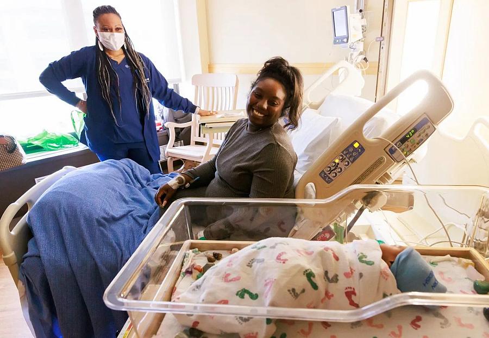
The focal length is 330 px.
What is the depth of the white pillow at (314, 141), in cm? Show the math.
Opposite edges: (330, 117), (295, 173)
Real size ≈ 37.5 cm
Size in pixels = √((330 − 295)² + (173 − 117)²) = 66 px
Distance from the camera = focal length × real size / size in pixels = 330 × 37.5 / 66 = 187.5 cm
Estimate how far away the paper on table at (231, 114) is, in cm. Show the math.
Opposite edges: (216, 113), (244, 112)
Real size ≈ 19.9 cm
Size in pixels = √((244 − 216)² + (113 − 112)²) = 28 px
Distance from the camera = focal length × real size / size in pixels = 330 × 19.9 / 28 = 234.5 cm
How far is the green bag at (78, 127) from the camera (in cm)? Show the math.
Opposite edges: (79, 110), (79, 140)
Real size ≈ 26.8 cm
Size in pixels = 140 − 110 = 30 px
Distance from the camera = focal length × real size / size in pixels = 330 × 26.8 / 30 = 294.8 cm
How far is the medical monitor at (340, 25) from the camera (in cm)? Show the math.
Opposite edges: (339, 7), (341, 44)
Real size ≈ 29.7 cm
Size in pixels = √((341 − 339)² + (44 − 7)²) = 37 px
Distance from the camera = focal length × real size / size in pixels = 330 × 29.7 / 37 = 264.9 cm
